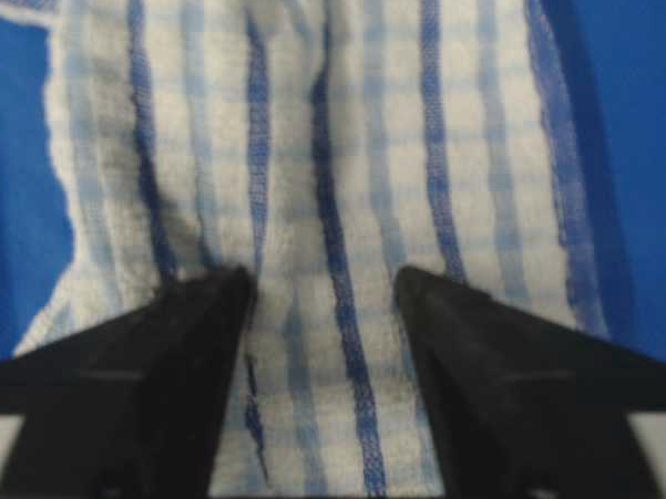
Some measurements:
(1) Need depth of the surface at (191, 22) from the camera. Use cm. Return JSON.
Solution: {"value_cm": 14.4}
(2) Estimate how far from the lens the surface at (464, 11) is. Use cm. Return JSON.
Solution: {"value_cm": 15.7}
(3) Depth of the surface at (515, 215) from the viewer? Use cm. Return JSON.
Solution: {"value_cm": 15.4}
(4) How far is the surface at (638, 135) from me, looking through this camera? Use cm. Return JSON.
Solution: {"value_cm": 15.7}
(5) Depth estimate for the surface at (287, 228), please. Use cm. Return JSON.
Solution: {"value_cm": 16.2}
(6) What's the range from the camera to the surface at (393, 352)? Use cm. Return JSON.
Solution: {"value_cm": 16.5}
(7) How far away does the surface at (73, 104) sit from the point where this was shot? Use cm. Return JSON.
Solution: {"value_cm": 15.9}
